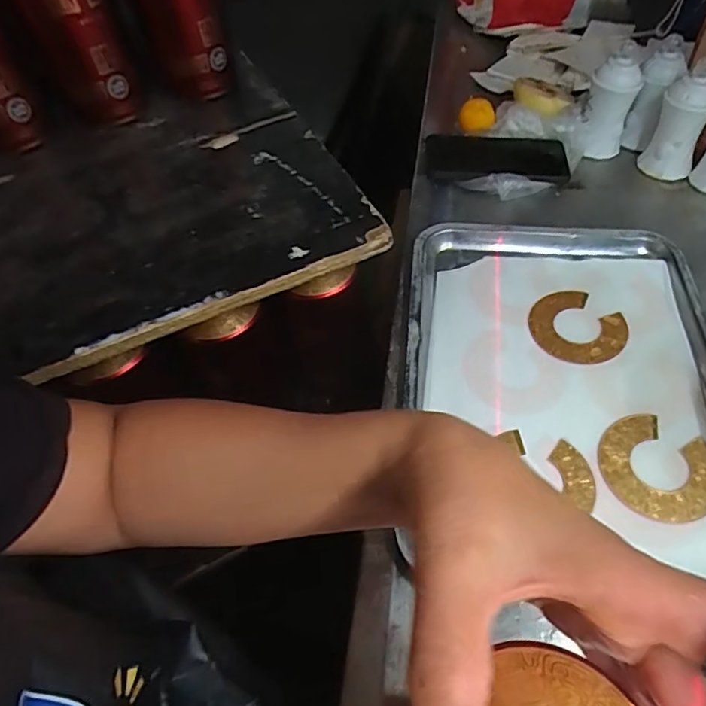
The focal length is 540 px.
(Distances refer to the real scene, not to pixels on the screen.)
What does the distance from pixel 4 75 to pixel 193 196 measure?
0.23 m

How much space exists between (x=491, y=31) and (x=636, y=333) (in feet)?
2.04

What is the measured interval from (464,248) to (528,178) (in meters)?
0.13

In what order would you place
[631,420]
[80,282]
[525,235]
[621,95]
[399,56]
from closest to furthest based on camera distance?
[631,420] → [80,282] → [525,235] → [621,95] → [399,56]

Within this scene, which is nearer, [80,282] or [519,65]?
[80,282]

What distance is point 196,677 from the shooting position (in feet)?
1.04

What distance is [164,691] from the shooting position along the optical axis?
29.2 centimetres

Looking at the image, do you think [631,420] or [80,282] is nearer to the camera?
[631,420]

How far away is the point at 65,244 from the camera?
0.49m

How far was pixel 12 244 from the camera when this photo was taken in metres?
0.49

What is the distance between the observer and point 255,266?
43.3 centimetres

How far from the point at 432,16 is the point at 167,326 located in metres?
0.90

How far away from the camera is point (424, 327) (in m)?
0.46

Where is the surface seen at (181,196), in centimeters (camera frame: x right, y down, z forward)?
(-15.9, -14.7, 51.9)

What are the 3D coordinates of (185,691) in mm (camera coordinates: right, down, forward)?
(-92, 188, 309)

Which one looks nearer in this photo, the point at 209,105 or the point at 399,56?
the point at 209,105

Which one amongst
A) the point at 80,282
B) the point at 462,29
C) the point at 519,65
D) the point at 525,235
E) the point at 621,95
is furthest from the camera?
the point at 462,29

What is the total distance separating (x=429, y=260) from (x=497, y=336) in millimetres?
105

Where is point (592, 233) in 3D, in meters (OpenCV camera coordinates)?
(0.241, -0.120, 0.522)

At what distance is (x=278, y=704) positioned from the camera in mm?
375

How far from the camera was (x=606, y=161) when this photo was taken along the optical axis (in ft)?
2.04

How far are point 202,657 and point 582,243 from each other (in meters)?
0.47

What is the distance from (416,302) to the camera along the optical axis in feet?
1.56
